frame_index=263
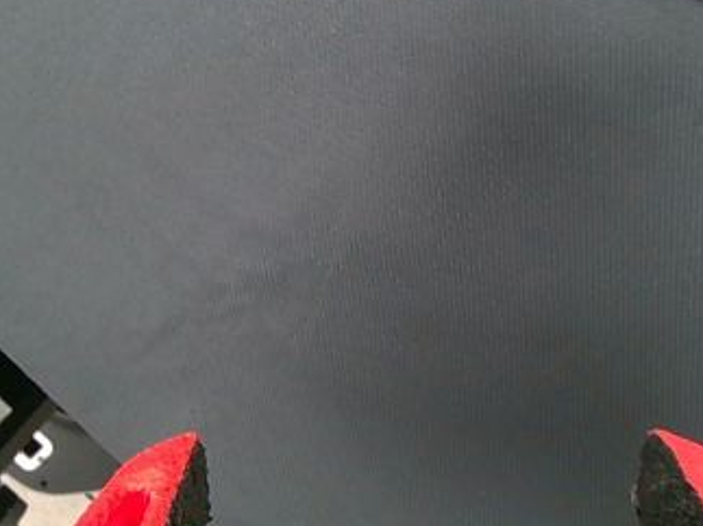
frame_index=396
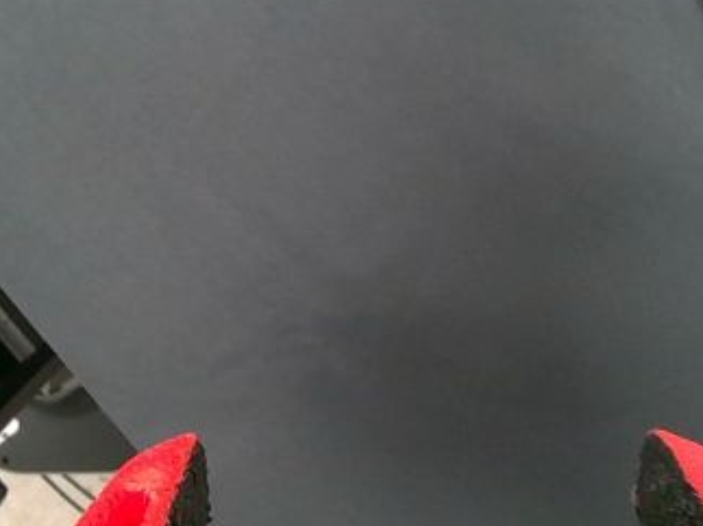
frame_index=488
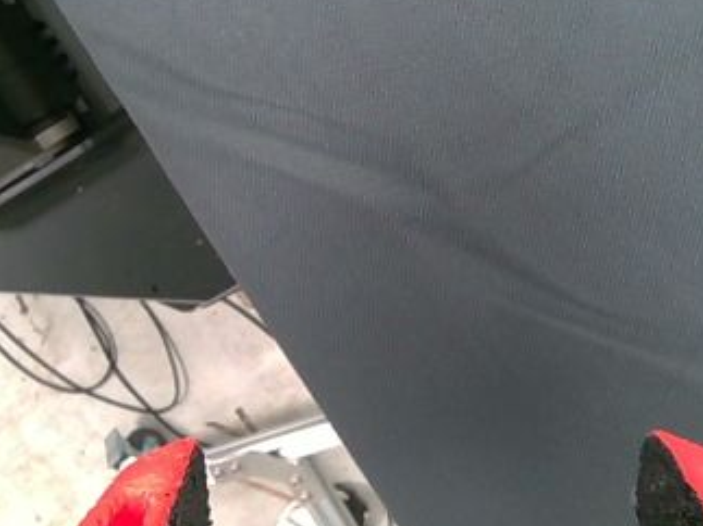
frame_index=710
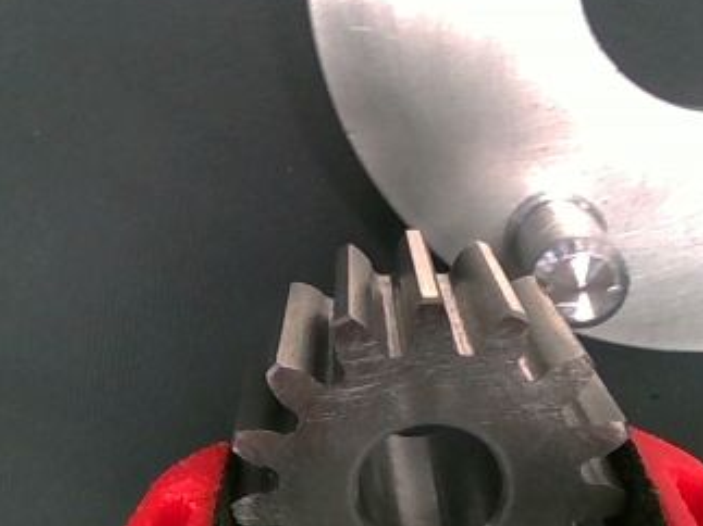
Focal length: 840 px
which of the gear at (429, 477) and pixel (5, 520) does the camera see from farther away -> Pixel (5, 520)
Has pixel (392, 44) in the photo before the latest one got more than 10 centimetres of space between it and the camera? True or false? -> True
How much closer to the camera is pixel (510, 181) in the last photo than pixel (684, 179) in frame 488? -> 6.2 centimetres
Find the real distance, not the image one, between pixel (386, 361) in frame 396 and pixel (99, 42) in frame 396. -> 10.3 centimetres
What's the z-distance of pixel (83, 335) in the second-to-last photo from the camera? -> 140.8 centimetres
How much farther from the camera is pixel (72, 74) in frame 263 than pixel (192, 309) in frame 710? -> 2.7 centimetres
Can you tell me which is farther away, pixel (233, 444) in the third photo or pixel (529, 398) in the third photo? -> Pixel (233, 444) in the third photo
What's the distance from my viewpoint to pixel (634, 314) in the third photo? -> 22.2 centimetres
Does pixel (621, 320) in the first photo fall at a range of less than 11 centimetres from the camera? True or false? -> False
